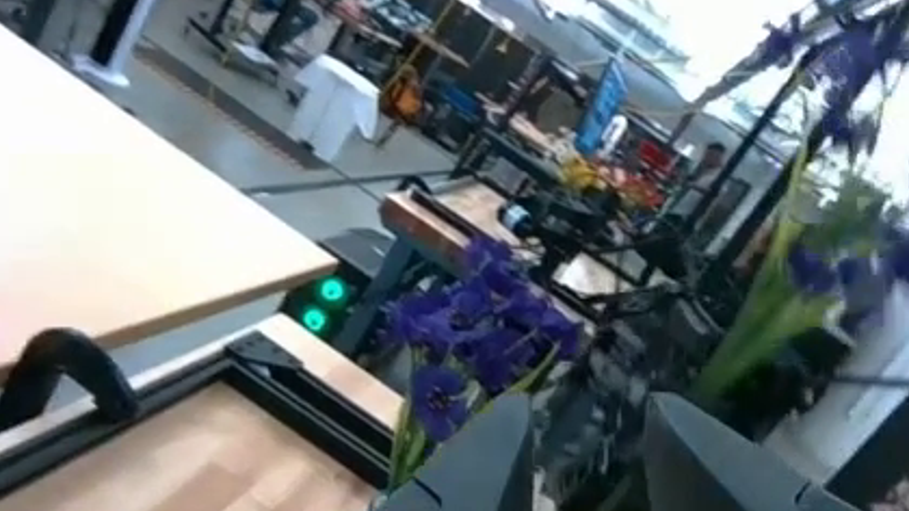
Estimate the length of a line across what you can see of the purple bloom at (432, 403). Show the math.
Actual size ≈ 3.0 cm
Edge pixels: (412, 405), (466, 400)
Size in pixels = √((466 - 412)² + (405 - 400)²) = 54 px
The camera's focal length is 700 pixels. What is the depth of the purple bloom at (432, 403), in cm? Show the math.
Distance = focal length × actual size / size in pixels = 700 × 3.0 / 54 = 38.9 cm
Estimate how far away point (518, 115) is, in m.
3.37
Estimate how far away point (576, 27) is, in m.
4.94
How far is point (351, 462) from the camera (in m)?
0.65
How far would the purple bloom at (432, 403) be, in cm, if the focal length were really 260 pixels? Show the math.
Distance = focal length × actual size / size in pixels = 260 × 3.0 / 54 = 14.4 cm
